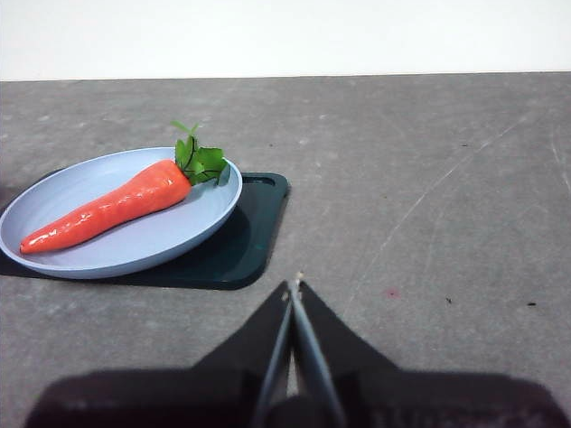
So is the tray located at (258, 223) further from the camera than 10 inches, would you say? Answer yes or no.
yes
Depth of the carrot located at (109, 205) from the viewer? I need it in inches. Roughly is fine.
around 14 inches
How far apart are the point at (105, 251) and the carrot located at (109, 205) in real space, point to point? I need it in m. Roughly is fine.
around 0.04 metres
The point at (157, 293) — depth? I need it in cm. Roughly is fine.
around 30 centimetres
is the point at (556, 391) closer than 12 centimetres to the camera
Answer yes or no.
no
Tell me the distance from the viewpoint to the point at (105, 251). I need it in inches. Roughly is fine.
around 13 inches
